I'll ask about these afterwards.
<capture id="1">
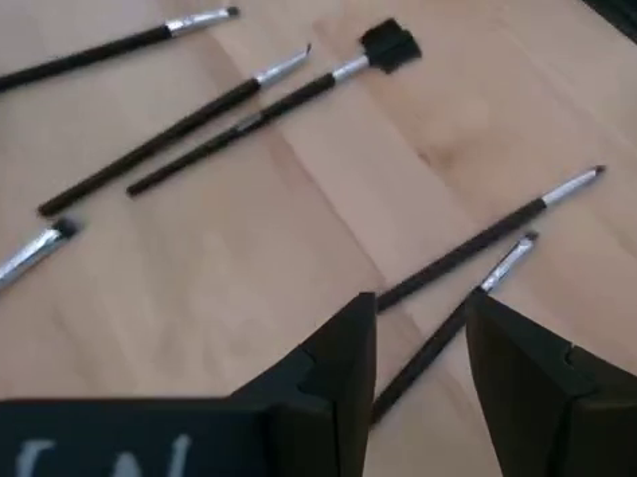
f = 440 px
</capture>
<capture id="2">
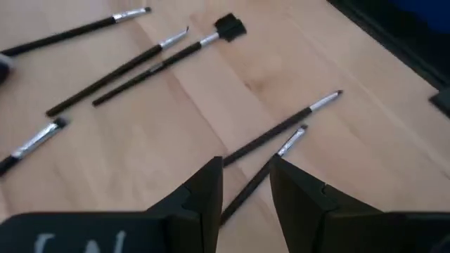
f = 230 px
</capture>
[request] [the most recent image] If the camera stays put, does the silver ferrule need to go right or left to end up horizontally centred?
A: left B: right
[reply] A
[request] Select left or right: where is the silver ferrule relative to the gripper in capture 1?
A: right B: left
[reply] A
